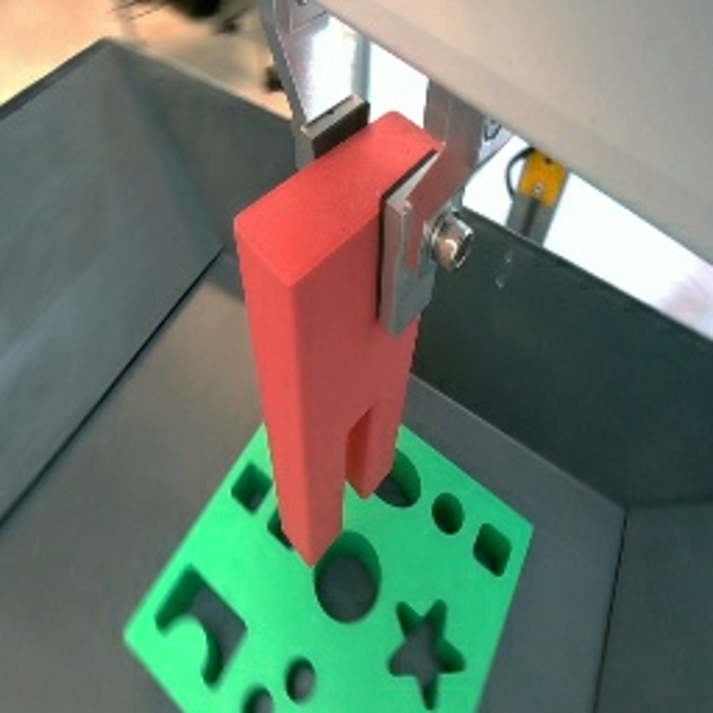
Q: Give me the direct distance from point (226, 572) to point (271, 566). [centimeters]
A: roughly 3.4 cm
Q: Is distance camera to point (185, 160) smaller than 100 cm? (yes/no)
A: yes
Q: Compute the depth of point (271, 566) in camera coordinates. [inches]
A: roughly 13.2 in
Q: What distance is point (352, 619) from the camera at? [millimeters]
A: roughly 364 mm
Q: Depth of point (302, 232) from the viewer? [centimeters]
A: roughly 11.5 cm
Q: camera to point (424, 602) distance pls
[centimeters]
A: roughly 32.8 cm
